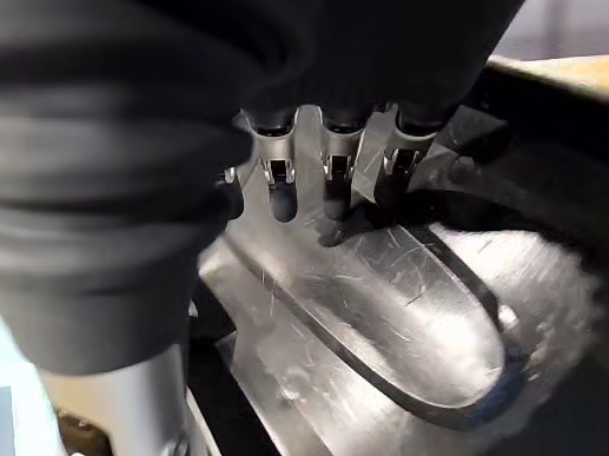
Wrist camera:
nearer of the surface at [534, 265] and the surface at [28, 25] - the surface at [28, 25]
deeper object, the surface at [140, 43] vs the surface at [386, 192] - the surface at [386, 192]
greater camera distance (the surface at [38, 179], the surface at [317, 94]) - the surface at [317, 94]
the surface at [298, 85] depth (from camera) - 7.8 centimeters
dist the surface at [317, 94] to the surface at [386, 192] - 6.9 centimeters
